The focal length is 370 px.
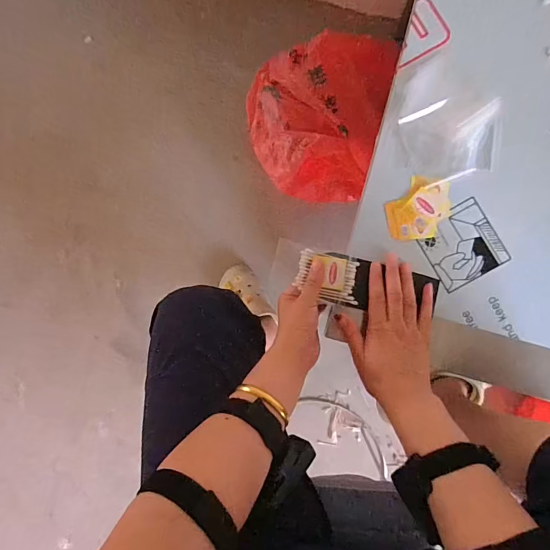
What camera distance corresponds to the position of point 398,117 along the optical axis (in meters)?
0.465

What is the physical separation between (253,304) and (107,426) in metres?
0.476

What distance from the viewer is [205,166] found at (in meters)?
0.980

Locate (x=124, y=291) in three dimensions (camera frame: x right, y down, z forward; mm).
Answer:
(-388, 42, 946)

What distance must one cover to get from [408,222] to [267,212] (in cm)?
53.9

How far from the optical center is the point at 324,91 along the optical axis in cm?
73.5

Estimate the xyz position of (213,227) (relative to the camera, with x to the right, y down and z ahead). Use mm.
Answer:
(-166, -127, 987)

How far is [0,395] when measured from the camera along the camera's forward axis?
955 mm

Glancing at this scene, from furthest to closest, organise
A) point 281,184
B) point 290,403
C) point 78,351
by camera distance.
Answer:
point 78,351 → point 281,184 → point 290,403

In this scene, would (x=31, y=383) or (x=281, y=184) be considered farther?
(x=31, y=383)

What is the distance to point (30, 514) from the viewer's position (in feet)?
3.018

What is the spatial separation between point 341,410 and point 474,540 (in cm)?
63.1

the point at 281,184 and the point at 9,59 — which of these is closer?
the point at 281,184

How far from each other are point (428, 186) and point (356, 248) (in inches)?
4.77

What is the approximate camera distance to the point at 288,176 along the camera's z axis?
0.789 meters

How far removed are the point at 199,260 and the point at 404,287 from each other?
2.111 ft

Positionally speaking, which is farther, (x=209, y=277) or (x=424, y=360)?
(x=209, y=277)

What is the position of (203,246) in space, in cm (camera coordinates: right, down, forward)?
(-19.1, -7.6, 98.3)

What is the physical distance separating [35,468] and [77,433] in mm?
136

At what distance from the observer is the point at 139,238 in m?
0.969

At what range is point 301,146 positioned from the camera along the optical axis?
75.7 centimetres

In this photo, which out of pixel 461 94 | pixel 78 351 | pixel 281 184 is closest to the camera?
pixel 461 94

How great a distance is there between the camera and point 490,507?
296mm
